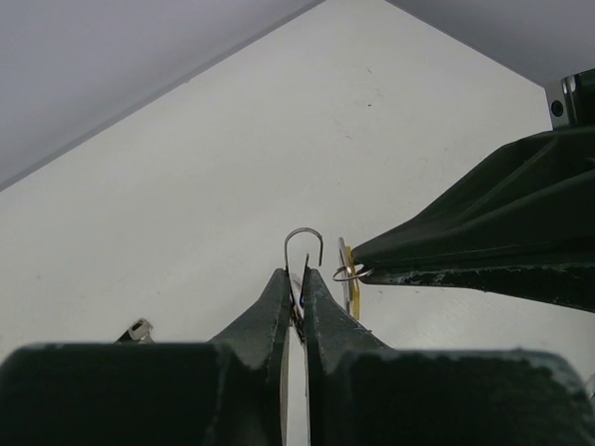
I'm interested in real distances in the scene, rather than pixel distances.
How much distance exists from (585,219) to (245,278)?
421mm

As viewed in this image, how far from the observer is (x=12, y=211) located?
569mm

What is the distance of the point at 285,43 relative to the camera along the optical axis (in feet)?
2.329

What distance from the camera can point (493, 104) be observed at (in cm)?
60.0

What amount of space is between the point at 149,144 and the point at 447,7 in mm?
591

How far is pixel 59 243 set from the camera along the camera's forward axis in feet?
1.753

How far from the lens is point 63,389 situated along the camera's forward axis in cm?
3.2

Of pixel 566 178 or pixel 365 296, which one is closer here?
pixel 566 178

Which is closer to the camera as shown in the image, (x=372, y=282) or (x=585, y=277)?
(x=585, y=277)

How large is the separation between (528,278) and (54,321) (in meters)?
0.530

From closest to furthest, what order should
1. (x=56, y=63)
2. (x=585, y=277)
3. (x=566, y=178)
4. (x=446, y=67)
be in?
(x=585, y=277) → (x=566, y=178) → (x=56, y=63) → (x=446, y=67)

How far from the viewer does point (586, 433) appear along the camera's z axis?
29 millimetres

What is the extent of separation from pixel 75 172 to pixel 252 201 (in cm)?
28.5

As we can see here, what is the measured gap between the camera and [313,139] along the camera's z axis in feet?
1.940

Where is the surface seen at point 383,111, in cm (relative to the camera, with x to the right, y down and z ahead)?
(13.4, -17.4, 60.9)

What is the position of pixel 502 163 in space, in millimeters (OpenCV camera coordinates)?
(78, -23, 148)

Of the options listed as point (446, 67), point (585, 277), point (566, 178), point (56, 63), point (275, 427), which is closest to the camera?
point (275, 427)

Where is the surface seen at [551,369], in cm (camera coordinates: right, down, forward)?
(2.2, 1.3, 3.3)

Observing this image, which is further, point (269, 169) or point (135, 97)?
point (135, 97)

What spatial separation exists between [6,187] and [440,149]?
657 mm

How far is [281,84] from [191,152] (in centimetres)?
19.2

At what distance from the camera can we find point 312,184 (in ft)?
1.807

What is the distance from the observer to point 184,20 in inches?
25.00
